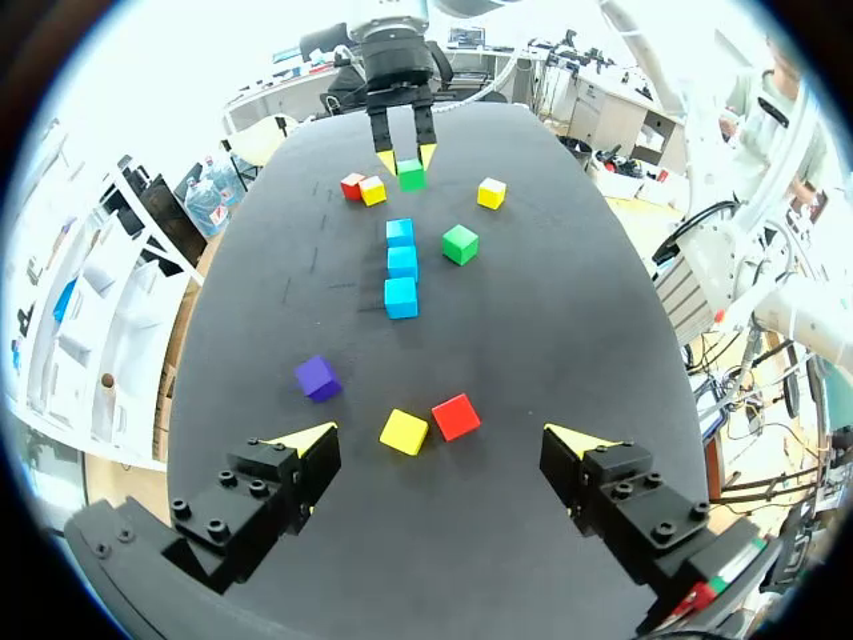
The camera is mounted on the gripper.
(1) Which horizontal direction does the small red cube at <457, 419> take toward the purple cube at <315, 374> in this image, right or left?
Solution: Left
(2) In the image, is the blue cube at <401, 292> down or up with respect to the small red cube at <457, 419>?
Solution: Up
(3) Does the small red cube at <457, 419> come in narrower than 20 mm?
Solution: No
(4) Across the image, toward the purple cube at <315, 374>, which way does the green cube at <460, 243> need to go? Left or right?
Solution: Left
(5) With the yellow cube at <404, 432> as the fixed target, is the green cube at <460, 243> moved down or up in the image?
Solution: Down
